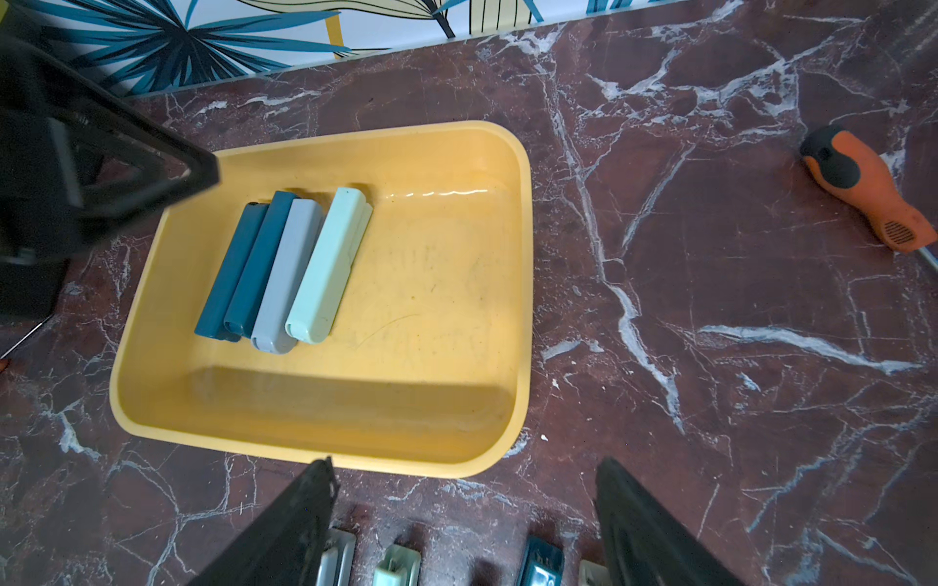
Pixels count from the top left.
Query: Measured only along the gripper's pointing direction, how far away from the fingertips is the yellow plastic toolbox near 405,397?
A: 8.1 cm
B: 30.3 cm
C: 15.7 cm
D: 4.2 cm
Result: C
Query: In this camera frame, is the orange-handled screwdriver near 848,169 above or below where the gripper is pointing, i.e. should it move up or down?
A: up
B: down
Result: A
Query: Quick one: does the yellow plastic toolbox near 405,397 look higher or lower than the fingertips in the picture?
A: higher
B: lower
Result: A
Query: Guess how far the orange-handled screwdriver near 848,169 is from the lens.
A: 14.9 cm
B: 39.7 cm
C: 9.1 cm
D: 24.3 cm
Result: D
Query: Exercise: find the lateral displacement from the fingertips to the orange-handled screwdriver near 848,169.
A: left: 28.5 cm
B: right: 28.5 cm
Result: B
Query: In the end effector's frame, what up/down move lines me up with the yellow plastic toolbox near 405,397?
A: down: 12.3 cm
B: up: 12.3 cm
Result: A
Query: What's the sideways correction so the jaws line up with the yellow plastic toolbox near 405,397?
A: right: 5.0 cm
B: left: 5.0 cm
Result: B
